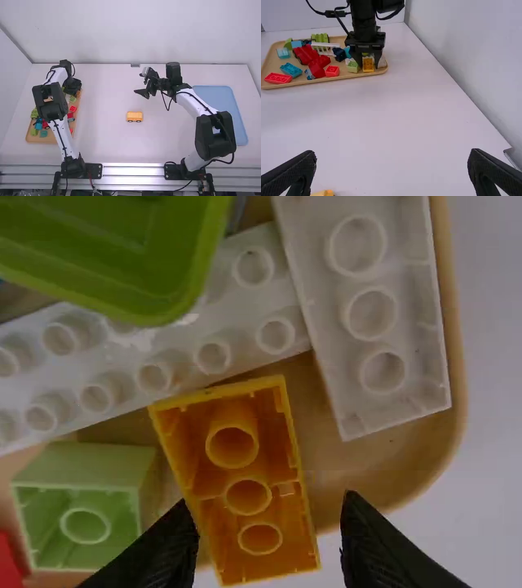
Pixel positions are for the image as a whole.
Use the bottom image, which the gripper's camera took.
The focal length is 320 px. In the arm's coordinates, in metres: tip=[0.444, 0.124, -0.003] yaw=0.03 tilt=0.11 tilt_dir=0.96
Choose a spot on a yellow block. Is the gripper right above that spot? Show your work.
Yellow block: pixel (281, 515)
Going straight down, the gripper lands at: (269, 510)
Error right in the image ≈ 0.004 m
Error up in the image ≈ 0.000 m
Image right, in the arm's axes = (cos(yaw), sin(yaw)) = (cos(0.03), sin(0.03)) = (1.000, 0.030)
Image up, in the arm's axes = (-sin(yaw), cos(yaw)) = (-0.030, 1.000)
Move = error right × image right + error up × image up = 0.004 × (1.000, 0.030) + 0.000 × (-0.030, 1.000) = (0.004, 0.000) m
Target = tip + move = (0.444, 0.124) + (0.004, 0.000) = (0.448, 0.124) m
Distance to move = √(0.004² + 0.000²) = 0.004 m
Lined up (within 0.02 m)? 0.004 < 0.02, so yes
